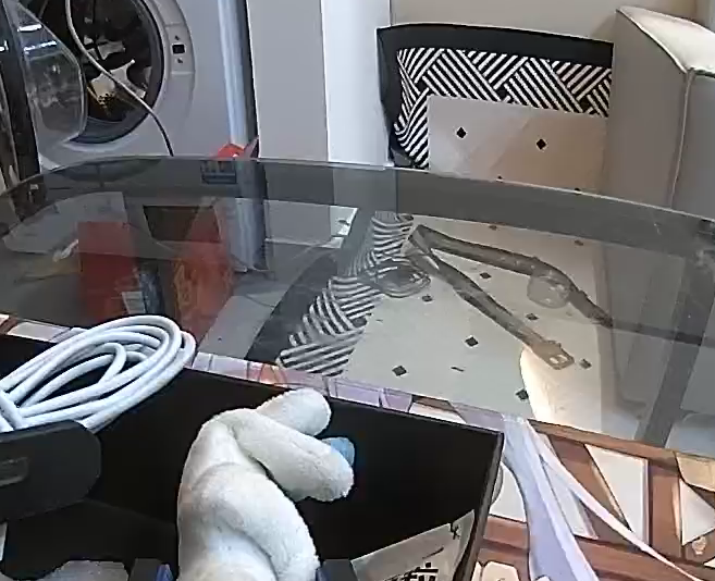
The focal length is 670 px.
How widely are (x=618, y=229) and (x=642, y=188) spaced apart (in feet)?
1.870

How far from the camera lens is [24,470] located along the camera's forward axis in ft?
0.387

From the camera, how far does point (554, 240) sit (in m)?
0.462

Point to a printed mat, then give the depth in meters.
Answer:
(678,536), 0.219 meters

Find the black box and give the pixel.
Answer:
(471,493)

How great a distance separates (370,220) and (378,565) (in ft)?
1.163

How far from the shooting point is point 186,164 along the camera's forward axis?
566 millimetres

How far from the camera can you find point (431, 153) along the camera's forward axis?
5.397 feet

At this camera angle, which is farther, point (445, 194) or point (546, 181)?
point (546, 181)

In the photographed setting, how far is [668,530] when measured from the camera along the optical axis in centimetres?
22.2

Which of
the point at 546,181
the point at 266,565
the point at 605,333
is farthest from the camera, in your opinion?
the point at 546,181

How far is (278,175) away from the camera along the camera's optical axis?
0.543 metres

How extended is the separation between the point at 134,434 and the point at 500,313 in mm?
246

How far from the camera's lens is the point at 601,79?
4.707ft

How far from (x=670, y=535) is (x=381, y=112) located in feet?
4.540

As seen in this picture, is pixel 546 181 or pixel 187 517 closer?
pixel 187 517

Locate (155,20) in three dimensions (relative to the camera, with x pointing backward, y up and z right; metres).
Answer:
(-1.058, 0.482, -0.325)

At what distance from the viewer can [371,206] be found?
0.514m

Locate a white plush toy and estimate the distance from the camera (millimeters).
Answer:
(248, 536), 112 millimeters

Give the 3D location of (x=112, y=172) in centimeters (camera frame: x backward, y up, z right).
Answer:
(-57.1, 11.3, -21.5)
